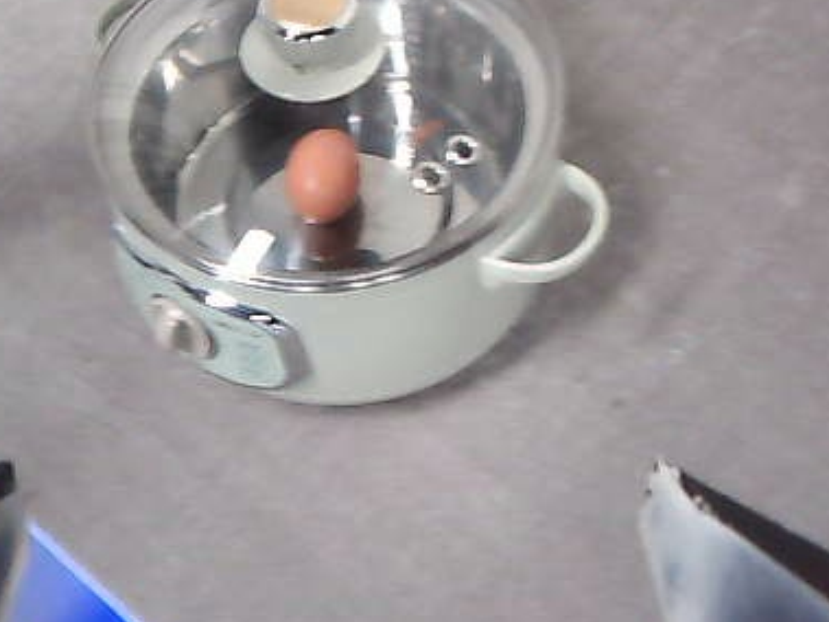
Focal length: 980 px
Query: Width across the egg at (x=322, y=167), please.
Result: 4.1 cm.
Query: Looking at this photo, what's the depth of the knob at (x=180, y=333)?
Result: 47.9 cm.
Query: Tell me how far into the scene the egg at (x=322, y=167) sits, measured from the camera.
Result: 52.7 cm.
